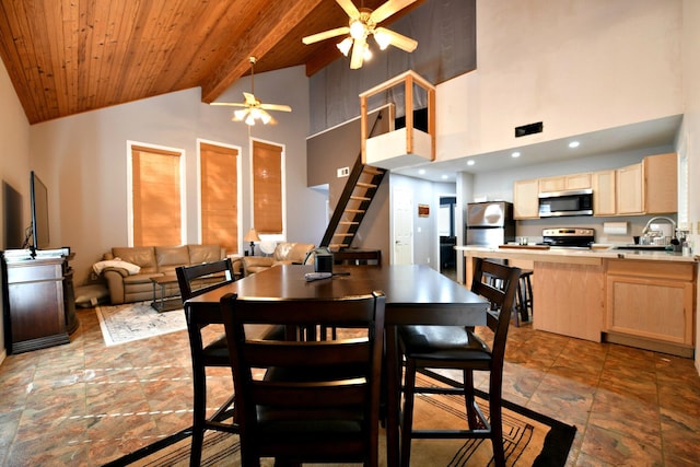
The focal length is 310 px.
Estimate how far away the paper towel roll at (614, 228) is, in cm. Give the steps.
Edges: (602, 228), (628, 228)
Real size ≈ 38.1 cm
Size in the image = 628 - 602 = 26 px
Depth = focal length × real size / size in the image = 310 × 38.1 / 26 = 454.3 cm
